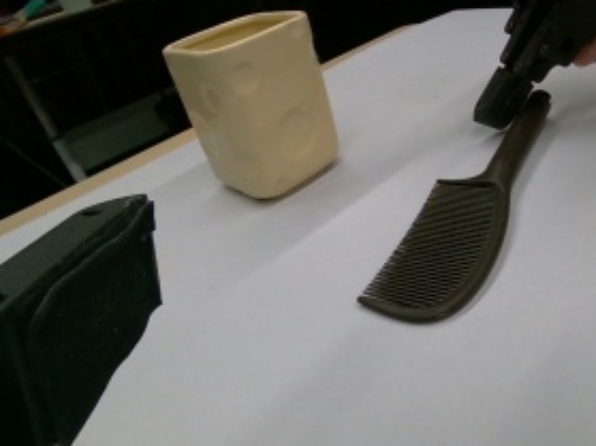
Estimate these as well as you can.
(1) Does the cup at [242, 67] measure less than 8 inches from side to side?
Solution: yes
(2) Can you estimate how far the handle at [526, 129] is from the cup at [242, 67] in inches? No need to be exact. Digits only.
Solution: 8
